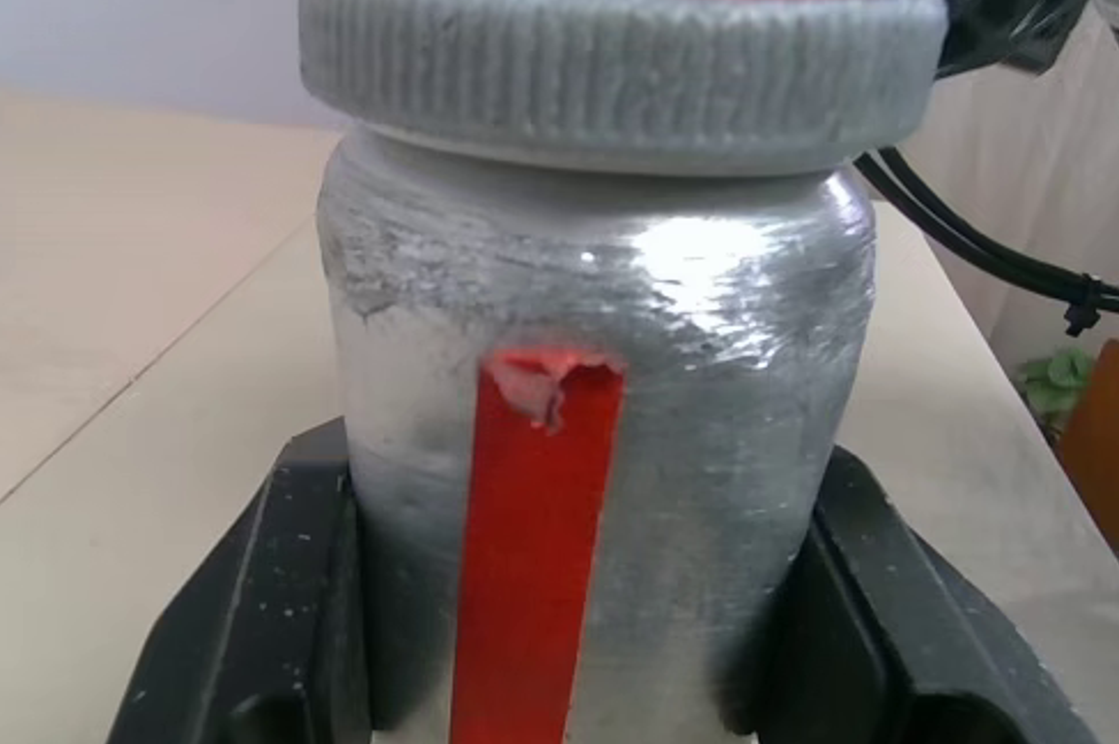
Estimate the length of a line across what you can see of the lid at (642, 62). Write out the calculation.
Physical size ≈ 4.2 cm
Endpoints: (303, 41), (931, 80)
Apparent size = √((931 - 303)² + (80 - 41)²) = 629 px
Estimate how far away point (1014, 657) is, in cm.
6.1
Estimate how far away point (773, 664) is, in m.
0.077
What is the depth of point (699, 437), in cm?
6.0
